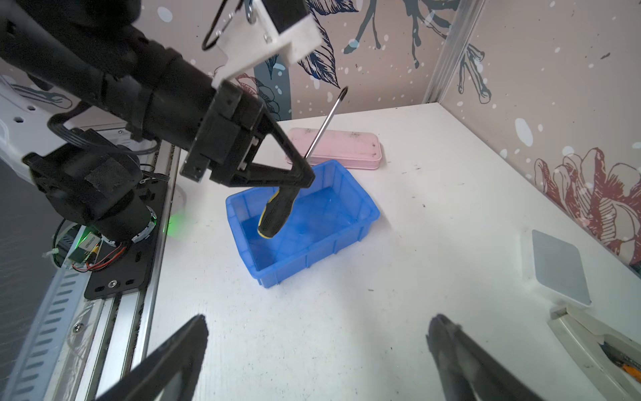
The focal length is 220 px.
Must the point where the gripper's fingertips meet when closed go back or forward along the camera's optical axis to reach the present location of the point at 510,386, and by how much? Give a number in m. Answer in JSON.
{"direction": "back", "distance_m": 0.035}

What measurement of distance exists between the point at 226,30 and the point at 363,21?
485mm

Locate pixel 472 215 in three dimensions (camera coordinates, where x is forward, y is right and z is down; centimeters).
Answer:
(41.2, 28.0, 3.1)

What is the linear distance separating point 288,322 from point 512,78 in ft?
2.200

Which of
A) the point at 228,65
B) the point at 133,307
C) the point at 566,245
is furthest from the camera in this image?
the point at 566,245

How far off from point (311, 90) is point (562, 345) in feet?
2.133

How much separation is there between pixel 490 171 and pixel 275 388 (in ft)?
1.802

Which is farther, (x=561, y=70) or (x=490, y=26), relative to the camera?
(x=490, y=26)

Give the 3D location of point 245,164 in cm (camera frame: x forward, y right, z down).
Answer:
(18.5, -6.1, -2.5)

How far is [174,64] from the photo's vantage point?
0.153 m

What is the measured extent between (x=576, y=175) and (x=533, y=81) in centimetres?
20.2

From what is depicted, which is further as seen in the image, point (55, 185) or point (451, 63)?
point (451, 63)

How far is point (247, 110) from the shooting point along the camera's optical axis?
0.495ft

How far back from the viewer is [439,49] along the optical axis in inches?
24.80

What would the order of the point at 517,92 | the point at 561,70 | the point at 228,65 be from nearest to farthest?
1. the point at 228,65
2. the point at 561,70
3. the point at 517,92

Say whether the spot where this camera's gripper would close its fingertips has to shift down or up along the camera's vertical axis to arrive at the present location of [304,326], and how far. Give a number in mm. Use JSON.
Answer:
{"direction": "down", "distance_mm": 104}

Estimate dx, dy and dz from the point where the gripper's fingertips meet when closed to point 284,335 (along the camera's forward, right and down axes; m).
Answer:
(0.185, -0.043, 0.111)

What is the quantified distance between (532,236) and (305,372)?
393 mm

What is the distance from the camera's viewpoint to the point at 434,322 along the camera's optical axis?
9.6 cm

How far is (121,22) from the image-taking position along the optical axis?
0.123 meters

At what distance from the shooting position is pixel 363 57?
593 mm

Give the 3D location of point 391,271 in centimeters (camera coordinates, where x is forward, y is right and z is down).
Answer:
(33.7, 10.7, 10.5)

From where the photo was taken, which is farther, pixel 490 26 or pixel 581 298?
pixel 490 26

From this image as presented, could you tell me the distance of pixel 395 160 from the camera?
19.63 inches

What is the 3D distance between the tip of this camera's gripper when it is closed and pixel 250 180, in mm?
132

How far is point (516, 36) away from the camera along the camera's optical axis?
494 mm

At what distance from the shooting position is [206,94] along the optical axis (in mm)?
159
